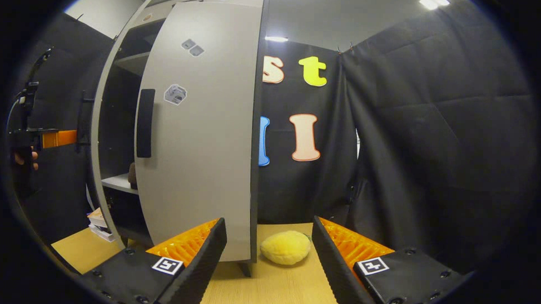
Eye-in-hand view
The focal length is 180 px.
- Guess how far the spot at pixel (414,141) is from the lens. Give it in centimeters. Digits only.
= 59.6
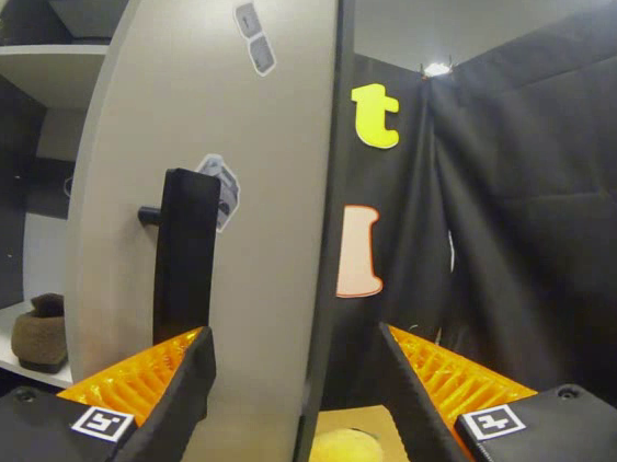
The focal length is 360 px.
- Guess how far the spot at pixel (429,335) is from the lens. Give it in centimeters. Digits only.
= 106.3
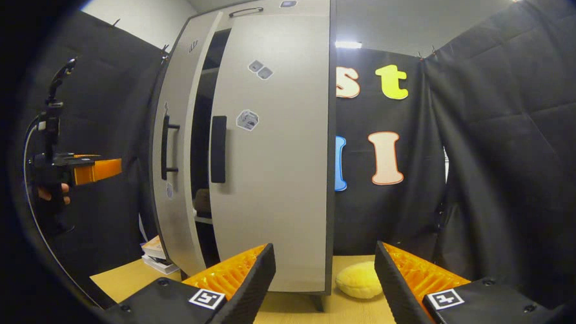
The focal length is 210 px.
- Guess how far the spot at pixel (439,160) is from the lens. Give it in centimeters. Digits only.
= 89.6
